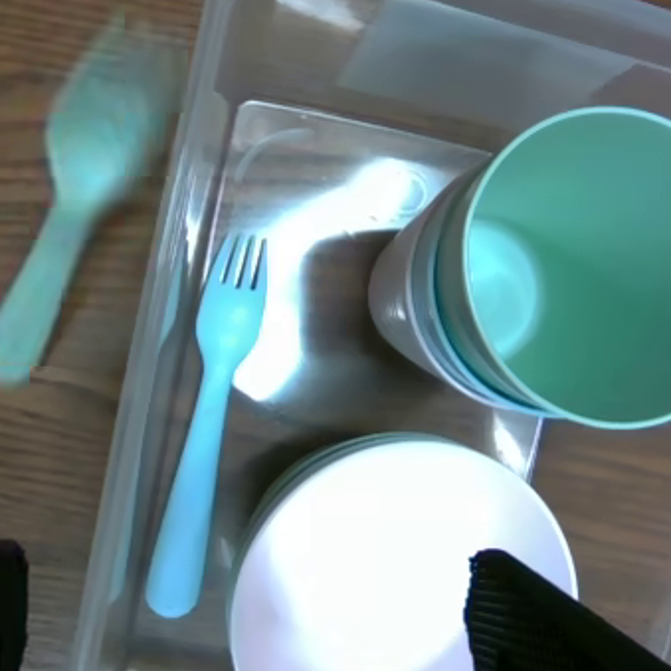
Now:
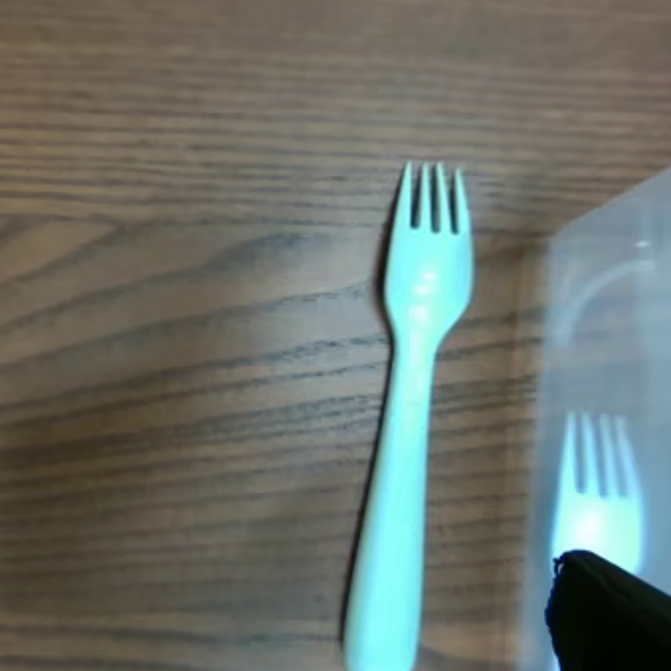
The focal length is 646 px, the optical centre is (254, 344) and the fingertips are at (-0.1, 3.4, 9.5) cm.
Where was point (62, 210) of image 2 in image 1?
out of view
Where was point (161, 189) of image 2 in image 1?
out of view
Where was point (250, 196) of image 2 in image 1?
[13, 41]
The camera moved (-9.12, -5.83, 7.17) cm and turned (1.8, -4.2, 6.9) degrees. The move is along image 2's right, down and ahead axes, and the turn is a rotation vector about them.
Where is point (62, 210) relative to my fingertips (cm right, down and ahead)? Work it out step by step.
Same point in image 1: out of view, so can't triangulate
Depth ≈ 19.8 cm
Right of the camera = (x - centre x) · depth / focal length = (62 - 254) · 19.8 / 646 = -5.9 cm
Down from the camera = (y - centre y) · depth / focal length = (210 - 344) · 19.8 / 646 = -4.1 cm
From the fingertips = (right, down, depth) - fingertips = (-5.9, -4.1, 19.8) - (-0.1, 3.4, 9.5) = (-5.8, -7.5, 10.3) cm
Between the fingers? no
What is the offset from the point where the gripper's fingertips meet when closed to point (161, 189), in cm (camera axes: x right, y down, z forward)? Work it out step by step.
Same point in image 1: out of view, so can't triangulate
Depth ≈ 19.9 cm
Right of the camera = (x - centre x) · depth / focal length = (161 - 254) · 19.9 / 646 = -2.9 cm
Down from the camera = (y - centre y) · depth / focal length = (189 - 344) · 19.9 / 646 = -4.8 cm
From the fingertips = (right, down, depth) - fingertips = (-2.9, -4.8, 19.9) - (-0.1, 3.4, 9.5) = (-2.8, -8.2, 10.4) cm
Between the fingers? no
